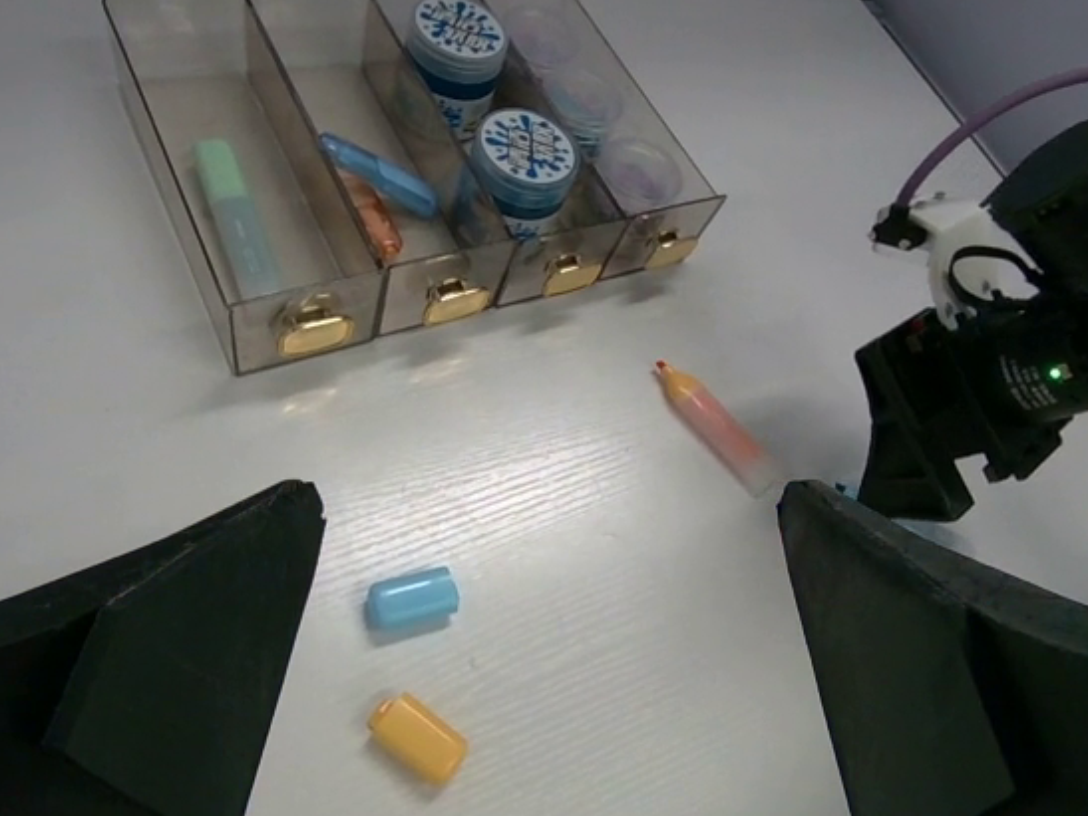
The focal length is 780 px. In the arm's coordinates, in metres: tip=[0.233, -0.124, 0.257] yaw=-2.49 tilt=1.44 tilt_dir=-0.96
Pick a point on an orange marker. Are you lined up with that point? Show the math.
Orange marker: at (689, 397)
Going straight down, the gripper lands at: (399, 712)
Error right in the picture ≈ 0.157 m
Error up in the picture ≈ 0.196 m
Picture right, in the arm's axes = (cos(yaw), sin(yaw)) = (cos(-2.49), sin(-2.49)) = (-0.795, -0.606)
Picture up, in the arm's axes = (-sin(yaw), cos(yaw)) = (0.606, -0.795)
Move = error right × picture right + error up × picture up = 0.157 × (-0.795, -0.606) + 0.196 × (0.606, -0.795) = (-0.006, -0.251) m
Goal = tip + move = (0.233, -0.124) + (-0.006, -0.251) = (0.227, -0.375) m
Distance to move = √((-0.006)² + (-0.251)²) = 0.251 m
Lined up (within 0.02 m)? 0.251 ≥ 0.02, so no
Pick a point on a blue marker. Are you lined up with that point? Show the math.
Blue marker: at (402, 188)
Going straight down, the gripper lands at: (399, 712)
Error right in the picture ≈ -0.035 m
Error up in the picture ≈ 0.298 m
Picture right, in the arm's axes = (cos(yaw), sin(yaw)) = (cos(-2.49), sin(-2.49)) = (-0.795, -0.606)
Picture up, in the arm's axes = (-sin(yaw), cos(yaw)) = (0.606, -0.795)
Move = error right × picture right + error up × picture up = -0.035 × (-0.795, -0.606) + 0.298 × (0.606, -0.795) = (0.208, -0.216) m
Goal = tip + move = (0.233, -0.124) + (0.208, -0.216) = (0.441, -0.340) m
Distance to move = √(0.208² + (-0.216)²) = 0.300 m
Lined up (within 0.02 m)? 0.300 ≥ 0.02, so no
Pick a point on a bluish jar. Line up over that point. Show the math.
Bluish jar: at (456, 40)
Going straight down, the gripper lands at: (399, 712)
Error right in the picture ≈ -0.018 m, ignoring height (the point only appears right of the landing spot because of the viewpoint)
Error up in the picture ≈ 0.389 m
Picture right, in the arm's axes = (cos(yaw), sin(yaw)) = (cos(-2.49), sin(-2.49)) = (-0.795, -0.606)
Picture up, in the arm's axes = (-sin(yaw), cos(yaw)) = (0.606, -0.795)
Move = error right × picture right + error up × picture up = -0.018 × (-0.795, -0.606) + 0.389 × (0.606, -0.795) = (0.250, -0.298) m
Goal = tip + move = (0.233, -0.124) + (0.250, -0.298) = (0.483, -0.422) m
Distance to move = √(0.250² + (-0.298)²) = 0.389 m
Lined up before the move (within 0.02 m)? 0.389 ≥ 0.02, so no
